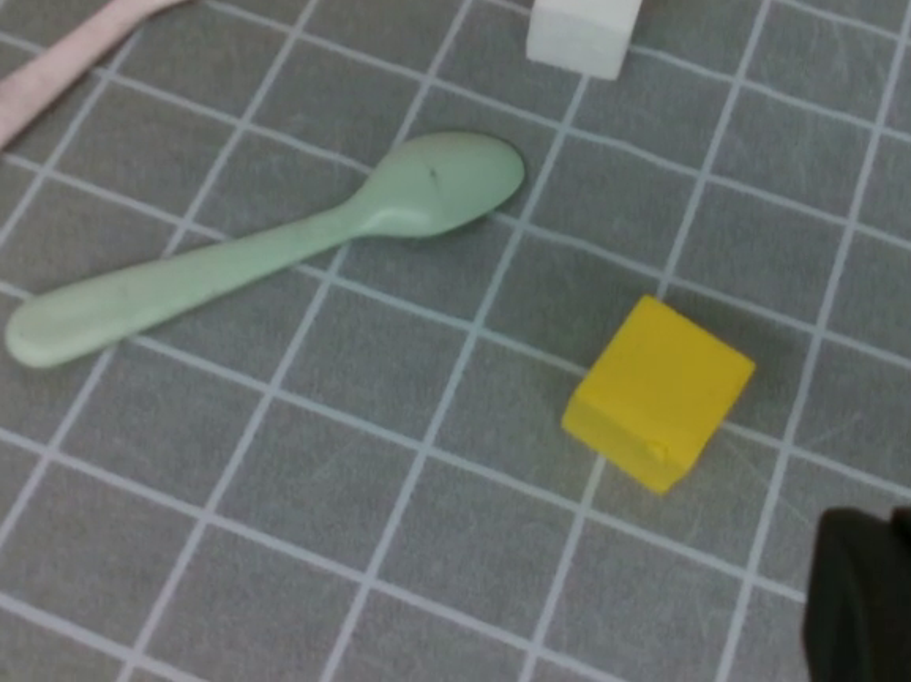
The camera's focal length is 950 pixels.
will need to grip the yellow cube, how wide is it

0.034 m

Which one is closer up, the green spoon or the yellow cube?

The yellow cube

